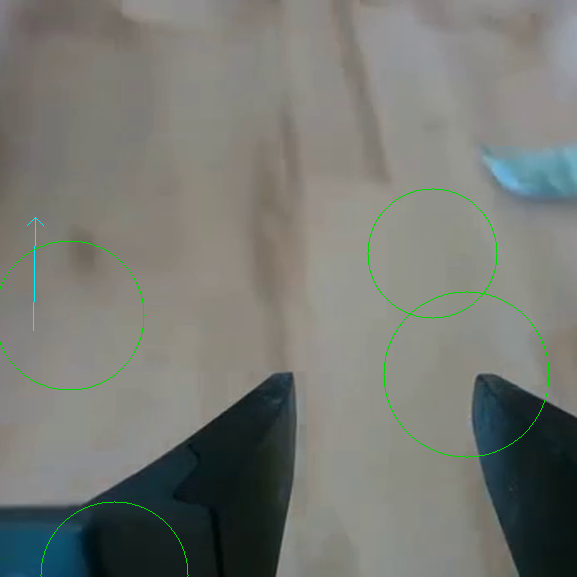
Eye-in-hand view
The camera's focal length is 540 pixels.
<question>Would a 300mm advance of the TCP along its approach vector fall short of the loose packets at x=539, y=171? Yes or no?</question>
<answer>No</answer>
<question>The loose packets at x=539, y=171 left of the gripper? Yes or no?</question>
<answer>No</answer>
